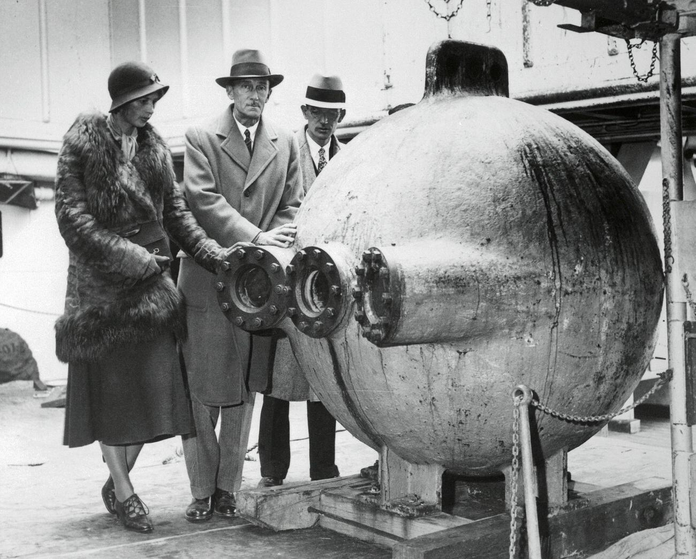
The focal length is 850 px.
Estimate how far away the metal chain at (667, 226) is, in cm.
310.5
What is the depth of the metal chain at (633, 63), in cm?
342.9
